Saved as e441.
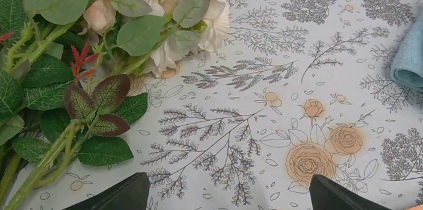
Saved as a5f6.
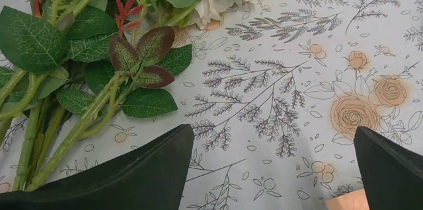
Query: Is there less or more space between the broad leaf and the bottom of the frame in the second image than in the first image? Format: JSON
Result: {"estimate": "more"}
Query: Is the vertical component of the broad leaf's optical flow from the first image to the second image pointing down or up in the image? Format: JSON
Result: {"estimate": "up"}
